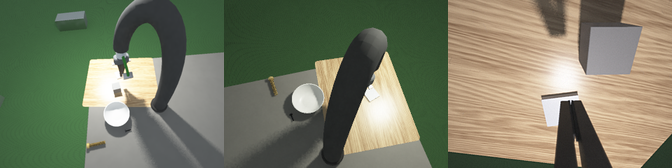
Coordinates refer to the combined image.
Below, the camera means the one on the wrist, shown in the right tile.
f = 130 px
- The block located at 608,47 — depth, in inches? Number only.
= 5.1
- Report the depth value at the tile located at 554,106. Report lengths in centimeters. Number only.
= 21.2
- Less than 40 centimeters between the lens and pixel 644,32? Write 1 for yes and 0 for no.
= 1
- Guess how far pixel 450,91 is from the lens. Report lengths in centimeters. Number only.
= 20.0
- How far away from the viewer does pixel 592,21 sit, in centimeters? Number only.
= 16.3
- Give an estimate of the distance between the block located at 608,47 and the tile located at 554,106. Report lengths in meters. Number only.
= 0.122
